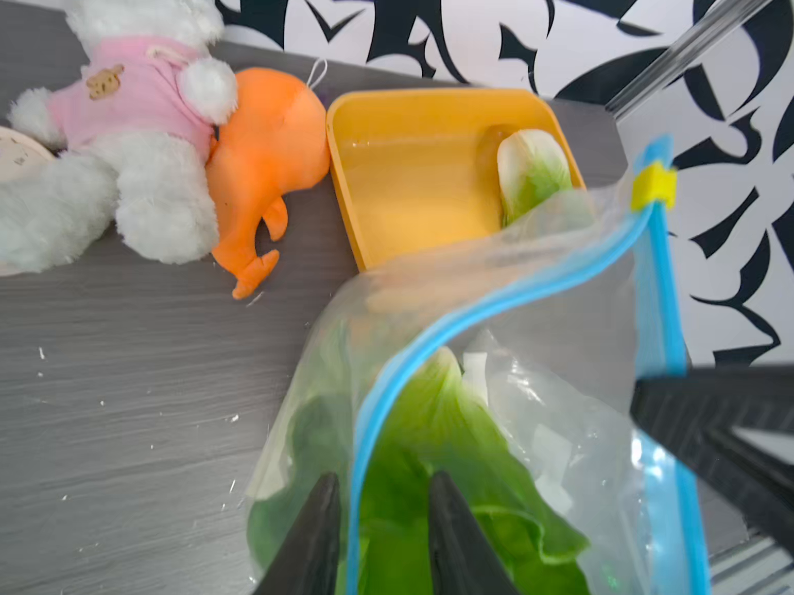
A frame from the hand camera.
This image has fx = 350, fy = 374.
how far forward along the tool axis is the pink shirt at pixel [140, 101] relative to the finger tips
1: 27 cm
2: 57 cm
1
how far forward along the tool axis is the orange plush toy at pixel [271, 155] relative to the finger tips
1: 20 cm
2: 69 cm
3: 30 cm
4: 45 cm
3
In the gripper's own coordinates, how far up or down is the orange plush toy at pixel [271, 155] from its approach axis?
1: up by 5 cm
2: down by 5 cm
1
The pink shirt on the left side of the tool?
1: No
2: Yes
2
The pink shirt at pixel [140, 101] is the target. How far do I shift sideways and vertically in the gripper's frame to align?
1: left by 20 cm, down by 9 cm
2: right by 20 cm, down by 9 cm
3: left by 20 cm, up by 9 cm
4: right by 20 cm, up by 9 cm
3
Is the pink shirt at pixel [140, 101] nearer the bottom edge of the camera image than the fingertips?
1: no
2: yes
1
